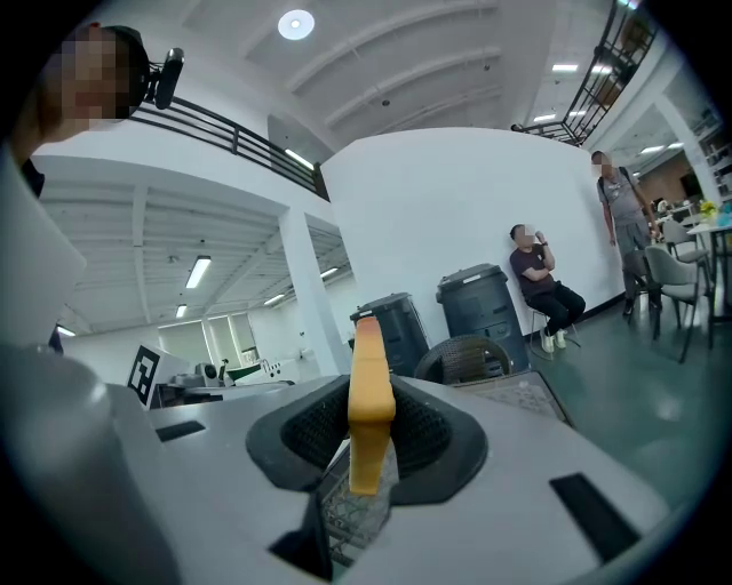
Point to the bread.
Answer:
(370, 400)

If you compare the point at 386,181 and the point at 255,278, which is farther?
the point at 255,278

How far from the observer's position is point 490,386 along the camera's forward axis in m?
0.485

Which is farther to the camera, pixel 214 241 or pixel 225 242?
pixel 225 242

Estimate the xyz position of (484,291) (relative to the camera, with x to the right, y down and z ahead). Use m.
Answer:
(0.876, 0.003, 1.148)

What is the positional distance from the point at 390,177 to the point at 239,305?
6.060 m

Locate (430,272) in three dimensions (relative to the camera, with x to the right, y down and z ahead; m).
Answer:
(0.776, -0.234, 2.037)

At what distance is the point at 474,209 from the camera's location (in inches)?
69.04

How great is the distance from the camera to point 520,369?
1.018 m

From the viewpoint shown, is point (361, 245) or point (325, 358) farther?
point (361, 245)

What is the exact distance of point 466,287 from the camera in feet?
3.955

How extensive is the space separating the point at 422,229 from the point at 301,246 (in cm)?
145.9

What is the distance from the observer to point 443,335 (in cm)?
198.5

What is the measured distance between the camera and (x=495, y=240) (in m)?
1.681

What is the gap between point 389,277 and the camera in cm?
226.7

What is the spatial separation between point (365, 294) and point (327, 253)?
2.091 meters

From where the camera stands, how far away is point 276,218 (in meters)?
2.167

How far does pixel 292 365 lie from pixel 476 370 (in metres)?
4.307
